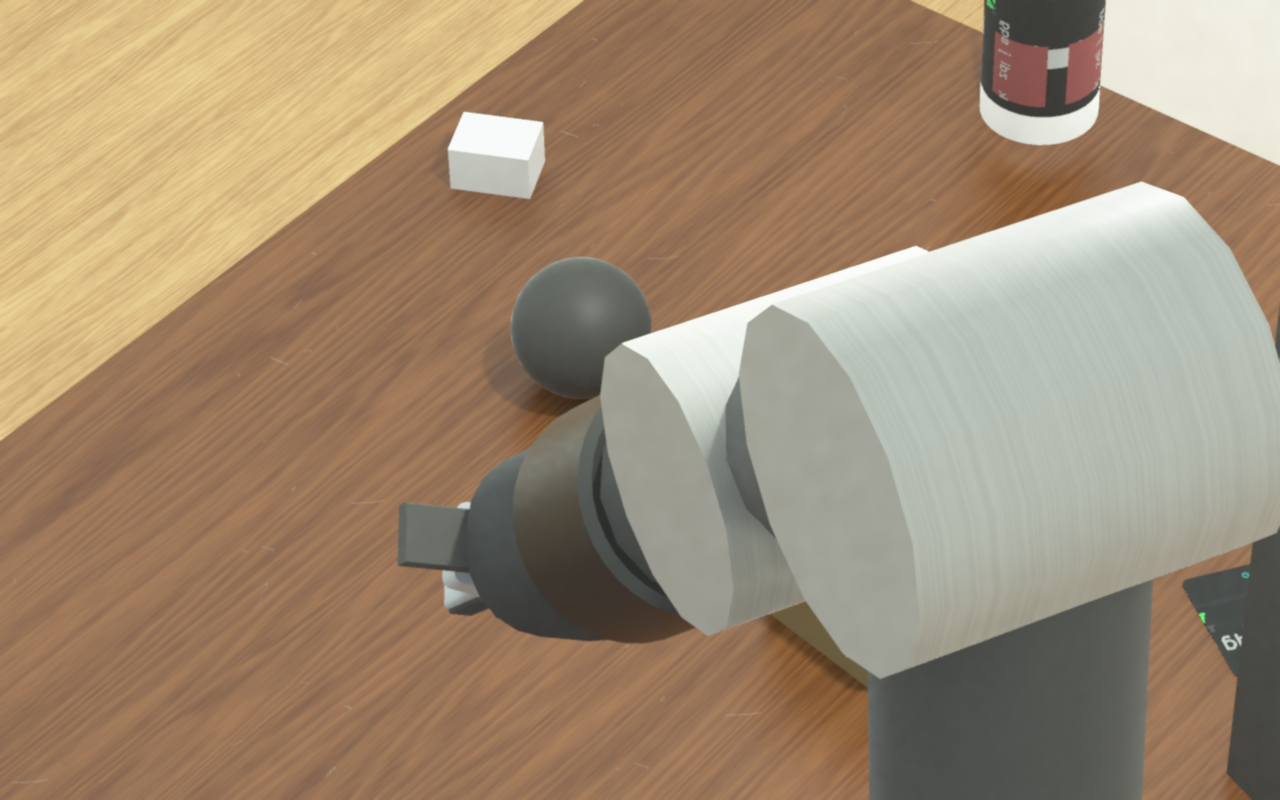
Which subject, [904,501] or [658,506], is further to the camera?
[658,506]

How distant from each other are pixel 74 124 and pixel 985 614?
2.313 m

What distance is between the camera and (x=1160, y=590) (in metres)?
1.537

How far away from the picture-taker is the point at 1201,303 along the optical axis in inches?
32.55

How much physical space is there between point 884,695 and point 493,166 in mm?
850

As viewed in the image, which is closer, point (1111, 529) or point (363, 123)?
point (1111, 529)

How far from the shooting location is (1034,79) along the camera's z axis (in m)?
1.715

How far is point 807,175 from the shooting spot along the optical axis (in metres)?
1.726

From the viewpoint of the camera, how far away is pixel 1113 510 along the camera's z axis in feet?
2.694

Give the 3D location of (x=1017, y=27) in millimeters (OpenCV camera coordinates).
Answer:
(159, -157, 1700)

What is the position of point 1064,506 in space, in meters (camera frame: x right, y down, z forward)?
(0.086, 0.022, 0.815)

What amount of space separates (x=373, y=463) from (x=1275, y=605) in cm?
38.9

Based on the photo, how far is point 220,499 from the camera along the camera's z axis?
1585 millimetres

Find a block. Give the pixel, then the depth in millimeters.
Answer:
[496, 155], 1707 millimeters

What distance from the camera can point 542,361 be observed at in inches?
62.73

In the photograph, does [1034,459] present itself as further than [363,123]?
No

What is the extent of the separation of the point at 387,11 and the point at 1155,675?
5.753 feet

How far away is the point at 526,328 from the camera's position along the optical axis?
1.595 m
